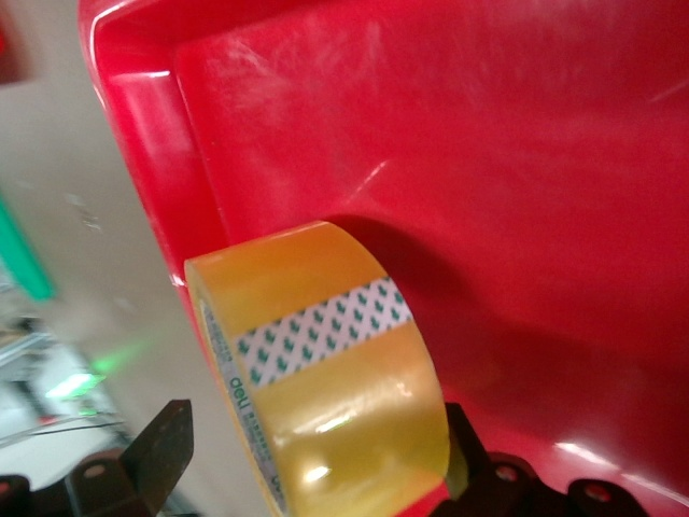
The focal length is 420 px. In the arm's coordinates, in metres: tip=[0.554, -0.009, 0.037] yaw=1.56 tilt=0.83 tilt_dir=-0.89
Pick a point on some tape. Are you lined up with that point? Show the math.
Tape: at (326, 374)
Where the gripper would land if it went straight down: (319, 411)
Offset right in the picture ~ 0.023 m
Offset up in the picture ~ 0.057 m
Picture right, in the arm's axes = (cos(yaw), sin(yaw)) = (cos(1.56), sin(1.56)) = (0.011, 1.000)
Picture up, in the arm's axes = (-sin(yaw), cos(yaw)) = (-1.000, 0.011)
Move = offset right * picture right + offset up * picture up = 0.023 * (0.011, 1.000) + 0.057 * (-1.000, 0.011) = (-0.057, 0.024) m
Goal = tip + move = (0.554, -0.009) + (-0.057, 0.024) = (0.497, 0.015) m
Distance to move = sqrt((-0.057)**2 + 0.024**2) = 0.062 m
Lined up (within 0.02 m)? 0.062 >= 0.02, so no
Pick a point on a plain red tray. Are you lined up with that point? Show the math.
Plain red tray: at (498, 142)
Where the gripper would land if it went straight down: (319, 411)
Offset right in the picture ~ 0.036 m
Offset up in the picture ~ 0.104 m
Picture right, in the arm's axes = (cos(yaw), sin(yaw)) = (cos(1.56), sin(1.56)) = (0.011, 1.000)
Picture up, in the arm's axes = (-sin(yaw), cos(yaw)) = (-1.000, 0.011)
Move = offset right * picture right + offset up * picture up = 0.036 * (0.011, 1.000) + 0.104 * (-1.000, 0.011) = (-0.104, 0.037) m
Goal = tip + move = (0.554, -0.009) + (-0.104, 0.037) = (0.450, 0.028) m
Distance to move = sqrt((-0.104)**2 + 0.037**2) = 0.110 m
Lined up (within 0.02 m)? 0.110 >= 0.02, so no
